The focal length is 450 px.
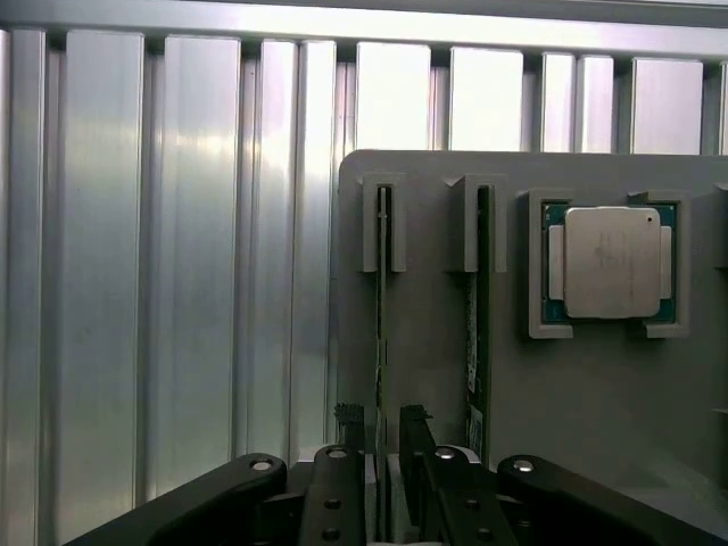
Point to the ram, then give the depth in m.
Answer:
(381, 308), 0.160 m

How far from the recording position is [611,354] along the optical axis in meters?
0.185

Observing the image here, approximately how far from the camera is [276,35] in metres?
0.186

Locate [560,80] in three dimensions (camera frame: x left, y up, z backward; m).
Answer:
(-0.085, 0.086, -0.192)

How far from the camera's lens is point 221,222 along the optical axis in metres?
0.186

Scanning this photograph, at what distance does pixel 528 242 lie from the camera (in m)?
0.174

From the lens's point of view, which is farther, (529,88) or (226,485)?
(529,88)

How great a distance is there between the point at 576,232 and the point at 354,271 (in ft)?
0.286

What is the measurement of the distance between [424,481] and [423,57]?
16.6 centimetres

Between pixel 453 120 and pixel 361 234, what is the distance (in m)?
0.068

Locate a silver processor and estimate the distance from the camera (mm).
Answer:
(613,262), 170 mm

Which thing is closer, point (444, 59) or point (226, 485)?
point (226, 485)

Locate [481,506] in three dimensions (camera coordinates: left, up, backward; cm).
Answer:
(-2.2, -4.2, -8.2)

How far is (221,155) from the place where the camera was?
186 mm

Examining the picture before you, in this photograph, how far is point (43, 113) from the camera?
18.2 cm

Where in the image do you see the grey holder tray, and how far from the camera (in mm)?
(432, 377), 182 mm

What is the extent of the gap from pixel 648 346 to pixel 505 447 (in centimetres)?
7.4

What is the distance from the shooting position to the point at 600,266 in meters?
0.170

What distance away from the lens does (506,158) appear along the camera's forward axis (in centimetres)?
18.4
